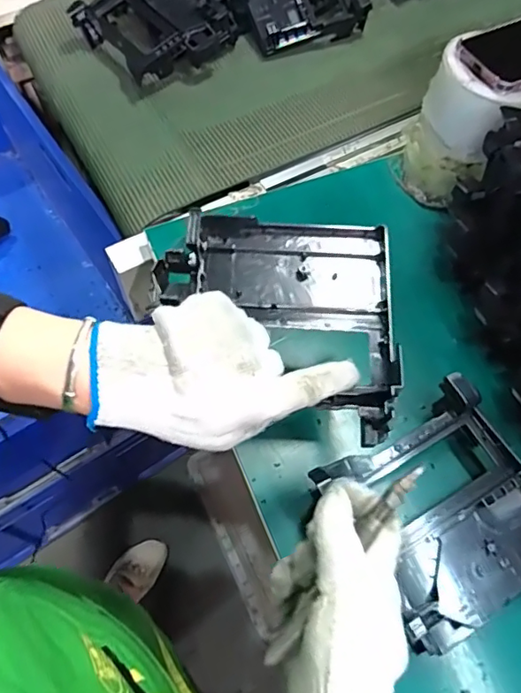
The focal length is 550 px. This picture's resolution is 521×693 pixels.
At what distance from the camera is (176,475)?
4.285 feet

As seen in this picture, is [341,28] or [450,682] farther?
[341,28]

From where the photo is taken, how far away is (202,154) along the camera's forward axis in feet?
2.31

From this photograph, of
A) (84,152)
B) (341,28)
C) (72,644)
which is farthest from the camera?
(341,28)

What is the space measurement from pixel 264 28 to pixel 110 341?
2.045ft

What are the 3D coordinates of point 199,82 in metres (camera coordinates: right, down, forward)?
(-0.089, -0.385, 0.768)

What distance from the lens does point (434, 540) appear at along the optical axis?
1.496 feet

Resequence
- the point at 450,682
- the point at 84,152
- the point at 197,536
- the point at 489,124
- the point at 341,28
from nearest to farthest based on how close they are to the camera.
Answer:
the point at 450,682 < the point at 489,124 < the point at 84,152 < the point at 341,28 < the point at 197,536

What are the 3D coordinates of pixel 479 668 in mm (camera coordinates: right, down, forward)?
(176, 256, 458)

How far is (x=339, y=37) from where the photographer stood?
796mm

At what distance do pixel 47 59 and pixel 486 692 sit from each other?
3.045 feet

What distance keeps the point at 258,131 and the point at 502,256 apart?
367 millimetres

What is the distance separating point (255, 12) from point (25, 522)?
3.142 ft

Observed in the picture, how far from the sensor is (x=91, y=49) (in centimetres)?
78.6

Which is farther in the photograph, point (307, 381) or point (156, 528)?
point (156, 528)

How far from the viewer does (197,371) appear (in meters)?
0.34

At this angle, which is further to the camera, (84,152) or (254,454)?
(84,152)

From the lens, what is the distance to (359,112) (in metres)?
0.73

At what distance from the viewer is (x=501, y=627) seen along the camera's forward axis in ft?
1.55

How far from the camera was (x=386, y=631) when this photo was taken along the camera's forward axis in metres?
0.33

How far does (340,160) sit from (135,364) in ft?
1.61

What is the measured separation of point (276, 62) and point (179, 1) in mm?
158

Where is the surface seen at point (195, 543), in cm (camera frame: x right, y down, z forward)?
(-14.7, 43.2, 125.4)
